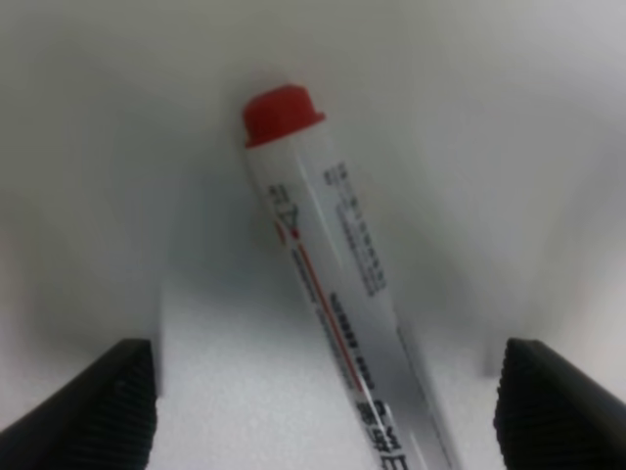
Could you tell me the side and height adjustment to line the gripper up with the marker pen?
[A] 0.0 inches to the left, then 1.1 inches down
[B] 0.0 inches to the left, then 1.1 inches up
B
